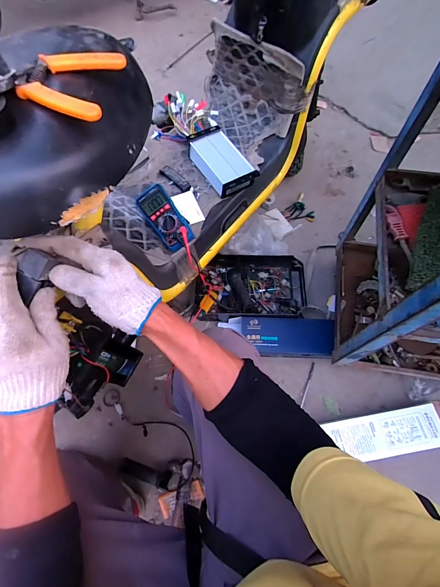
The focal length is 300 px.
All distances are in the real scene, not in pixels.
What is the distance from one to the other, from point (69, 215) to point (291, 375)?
2.476ft

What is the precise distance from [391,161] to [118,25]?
1608mm

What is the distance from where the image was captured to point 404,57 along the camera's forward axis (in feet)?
3.76

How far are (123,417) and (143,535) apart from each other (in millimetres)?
460

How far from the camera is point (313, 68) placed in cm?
66.9

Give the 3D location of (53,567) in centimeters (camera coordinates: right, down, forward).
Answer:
(-17.6, 29.0, 31.5)

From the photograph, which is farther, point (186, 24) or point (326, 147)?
point (186, 24)

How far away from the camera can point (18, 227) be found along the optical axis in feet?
0.99

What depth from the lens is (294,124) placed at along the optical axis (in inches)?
30.04

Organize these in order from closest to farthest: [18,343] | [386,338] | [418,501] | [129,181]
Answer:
1. [418,501]
2. [18,343]
3. [386,338]
4. [129,181]

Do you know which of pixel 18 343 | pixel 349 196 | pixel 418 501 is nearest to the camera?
pixel 418 501

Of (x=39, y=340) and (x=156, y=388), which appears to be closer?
(x=39, y=340)

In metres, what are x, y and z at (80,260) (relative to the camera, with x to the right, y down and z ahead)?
(-0.162, -0.038, 0.345)

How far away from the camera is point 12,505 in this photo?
0.31 m

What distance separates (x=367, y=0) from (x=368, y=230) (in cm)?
58.2

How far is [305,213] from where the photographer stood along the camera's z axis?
42.79 inches

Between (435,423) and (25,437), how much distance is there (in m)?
0.95

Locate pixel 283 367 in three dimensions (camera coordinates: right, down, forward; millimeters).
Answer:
(191, 221, 893)

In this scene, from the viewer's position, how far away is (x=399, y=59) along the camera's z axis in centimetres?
115.2

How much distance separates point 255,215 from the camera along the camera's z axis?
1033 mm

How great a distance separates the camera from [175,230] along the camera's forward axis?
61.3cm

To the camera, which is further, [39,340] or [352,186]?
[352,186]

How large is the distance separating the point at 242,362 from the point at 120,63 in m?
0.37
